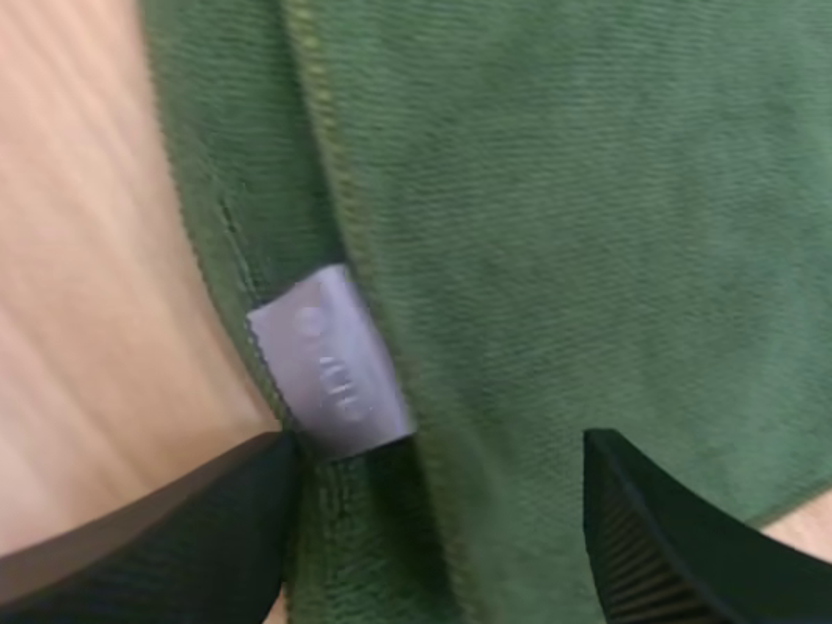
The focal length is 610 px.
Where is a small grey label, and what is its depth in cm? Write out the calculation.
Location: (333, 362)
Edges: (291, 287), (370, 448)
Size in the image = √((370 − 291)² + (448 − 287)²) = 179 px
Physical size ≈ 3.6 cm
Depth = focal length × physical size / size in the image = 610 × 3.6 / 179 = 12.3 cm
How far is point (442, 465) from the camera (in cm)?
12.5
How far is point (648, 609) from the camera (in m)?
0.075
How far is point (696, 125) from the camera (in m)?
0.178
